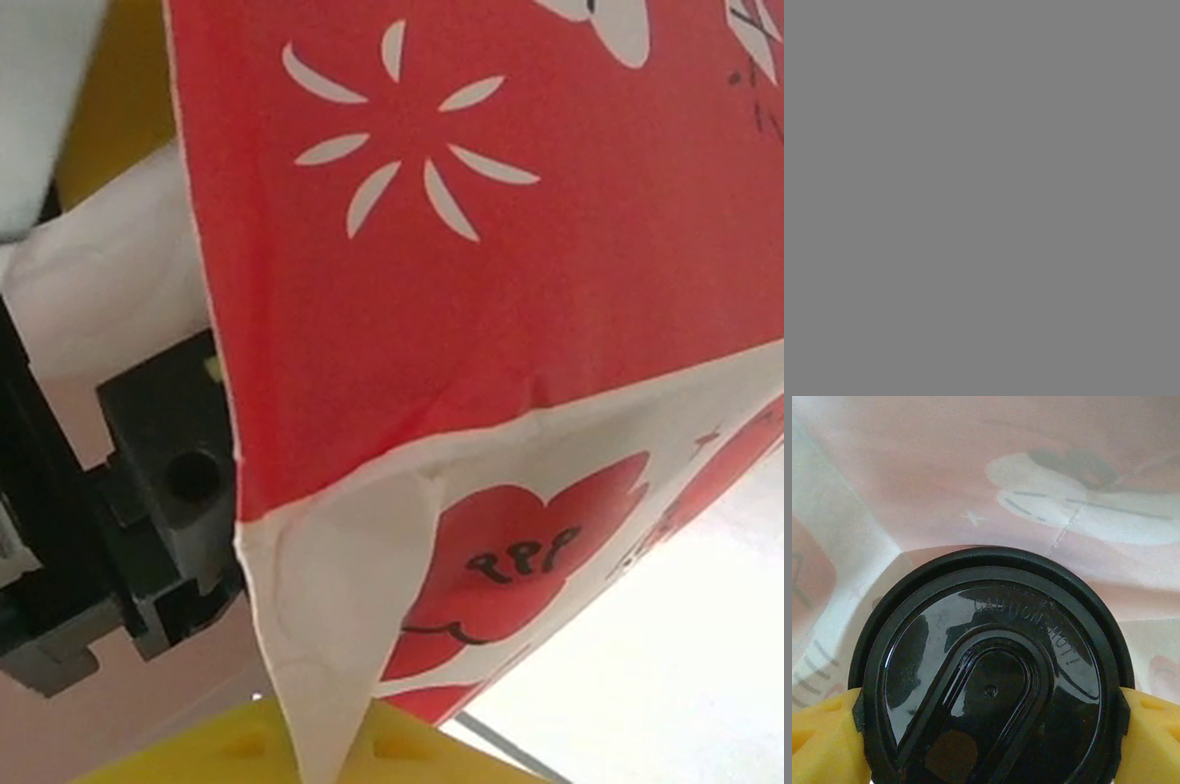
<question>Report the depth value at the surface at x=31, y=19. Use cm.</question>
<answer>about 6.2 centimetres</answer>
<question>At what distance from the camera does the surface at x=665, y=569 appear, in cm?</question>
<answer>about 31.2 centimetres</answer>
<question>Need depth of the surface at x=293, y=324 from the camera. Use cm.</question>
<answer>about 7.4 centimetres</answer>
<question>What is the depth value of the surface at x=745, y=662, in cm?</question>
<answer>about 30.1 centimetres</answer>
<question>Give the depth of the surface at x=458, y=411 relative to the camera. Use cm.</question>
<answer>about 8.2 centimetres</answer>
<question>Kindly provide the distance between the surface at x=298, y=641 and the surface at x=745, y=662. Use cm.</question>
<answer>about 27.1 centimetres</answer>
<question>How far from the surface at x=293, y=324 is the surface at x=31, y=19, in cm?</question>
<answer>about 2.9 centimetres</answer>
<question>Guess how far the surface at x=340, y=226 is from the lens. Use cm.</question>
<answer>about 8.1 centimetres</answer>
